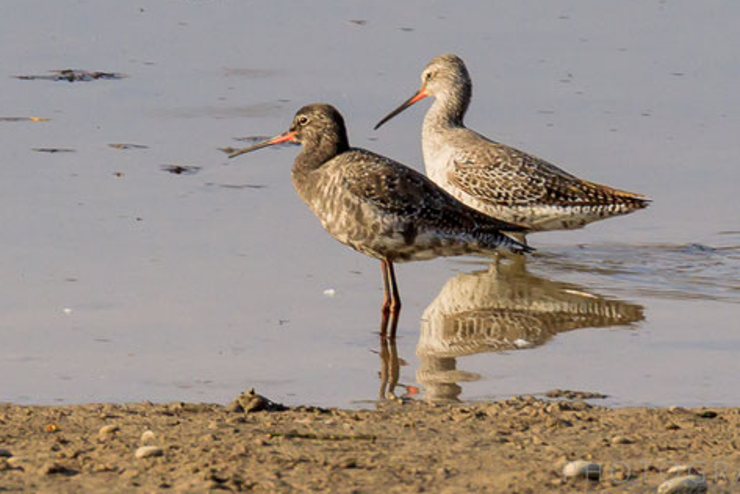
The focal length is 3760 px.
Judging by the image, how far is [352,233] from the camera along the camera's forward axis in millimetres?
20781

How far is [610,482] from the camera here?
12911 millimetres

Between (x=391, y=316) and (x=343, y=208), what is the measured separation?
134 centimetres

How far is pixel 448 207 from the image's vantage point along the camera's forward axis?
2177 centimetres

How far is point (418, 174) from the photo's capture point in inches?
874

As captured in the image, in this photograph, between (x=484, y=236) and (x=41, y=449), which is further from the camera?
(x=484, y=236)

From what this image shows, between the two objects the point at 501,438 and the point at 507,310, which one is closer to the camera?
the point at 501,438

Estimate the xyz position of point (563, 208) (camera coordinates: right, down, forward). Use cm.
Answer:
(123, -24, 2388)

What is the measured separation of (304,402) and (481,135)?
32.3ft

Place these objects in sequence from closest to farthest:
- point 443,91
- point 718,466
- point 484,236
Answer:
point 718,466
point 484,236
point 443,91

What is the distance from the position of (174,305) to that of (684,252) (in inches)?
167

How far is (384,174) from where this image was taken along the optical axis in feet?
70.4

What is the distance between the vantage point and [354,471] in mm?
13156

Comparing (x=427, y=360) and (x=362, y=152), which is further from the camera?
(x=362, y=152)

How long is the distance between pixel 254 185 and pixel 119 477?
36.9ft

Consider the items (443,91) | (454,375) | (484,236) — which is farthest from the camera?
(443,91)

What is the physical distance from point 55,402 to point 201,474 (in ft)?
10.9

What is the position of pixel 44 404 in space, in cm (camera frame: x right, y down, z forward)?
(-139, 67, 1608)

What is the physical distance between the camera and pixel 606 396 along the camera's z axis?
1703 centimetres

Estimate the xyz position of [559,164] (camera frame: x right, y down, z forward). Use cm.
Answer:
(128, -56, 2547)

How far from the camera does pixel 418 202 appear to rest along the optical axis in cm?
2141

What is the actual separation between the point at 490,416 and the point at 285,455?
184cm

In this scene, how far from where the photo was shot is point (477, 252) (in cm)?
2197
